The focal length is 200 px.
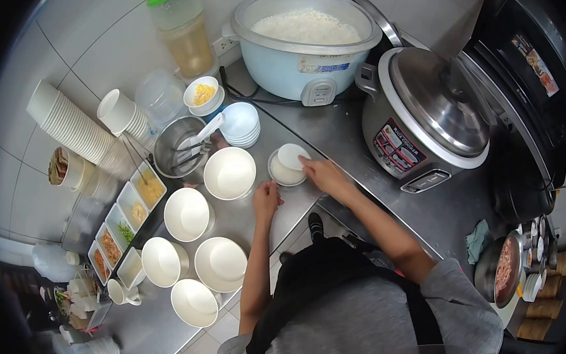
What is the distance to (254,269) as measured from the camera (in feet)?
1.27

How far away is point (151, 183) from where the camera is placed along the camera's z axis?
1.640 ft

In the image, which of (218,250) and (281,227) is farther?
(281,227)

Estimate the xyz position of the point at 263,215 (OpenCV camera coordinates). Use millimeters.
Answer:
(-42, 83, 434)

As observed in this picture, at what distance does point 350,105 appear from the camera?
2.056ft

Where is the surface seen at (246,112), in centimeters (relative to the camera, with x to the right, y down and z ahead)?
(-9.9, -17.3, 52.0)

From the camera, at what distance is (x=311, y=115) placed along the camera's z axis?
25.96 inches

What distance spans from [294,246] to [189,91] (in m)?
1.15

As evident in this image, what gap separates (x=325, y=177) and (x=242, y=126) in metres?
0.26

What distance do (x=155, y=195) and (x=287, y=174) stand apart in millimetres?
378

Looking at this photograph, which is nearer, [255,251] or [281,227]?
[255,251]

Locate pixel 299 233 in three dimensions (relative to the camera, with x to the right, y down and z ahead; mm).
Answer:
(109, 378, 1319)

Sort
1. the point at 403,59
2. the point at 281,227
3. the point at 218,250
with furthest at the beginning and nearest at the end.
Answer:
1. the point at 281,227
2. the point at 218,250
3. the point at 403,59

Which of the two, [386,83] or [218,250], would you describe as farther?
[218,250]

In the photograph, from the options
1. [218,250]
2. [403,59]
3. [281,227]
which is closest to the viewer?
[403,59]

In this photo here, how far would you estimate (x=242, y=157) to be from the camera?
0.51 metres

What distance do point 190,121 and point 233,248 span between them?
0.35 meters

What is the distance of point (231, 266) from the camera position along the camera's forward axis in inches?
18.17

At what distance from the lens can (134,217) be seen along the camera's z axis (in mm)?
486

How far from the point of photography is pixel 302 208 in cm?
55.1

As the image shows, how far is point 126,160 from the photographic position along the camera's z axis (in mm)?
468

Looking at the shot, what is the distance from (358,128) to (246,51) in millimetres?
431

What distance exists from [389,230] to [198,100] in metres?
0.58
